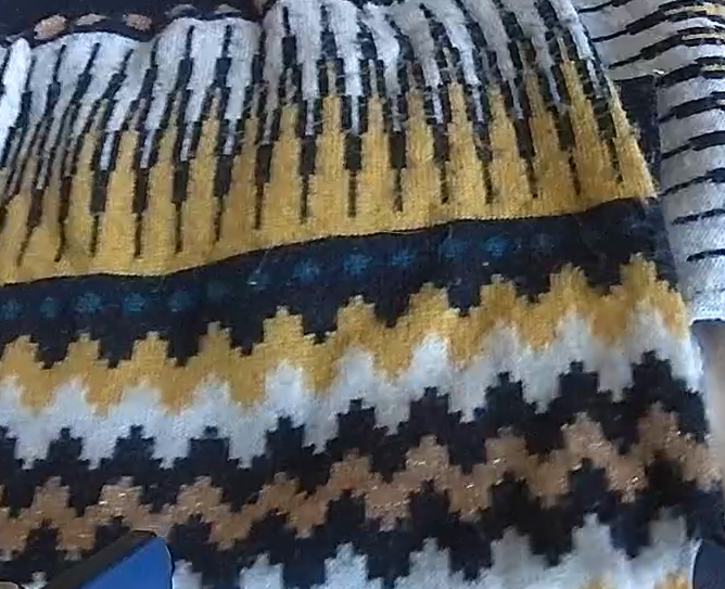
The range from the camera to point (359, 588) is 6.4 in.
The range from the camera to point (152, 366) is 7.6 in.
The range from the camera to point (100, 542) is 6.7 in.
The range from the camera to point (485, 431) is 6.9 in.
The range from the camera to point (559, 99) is 8.2 in.
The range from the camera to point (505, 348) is 7.2 in.
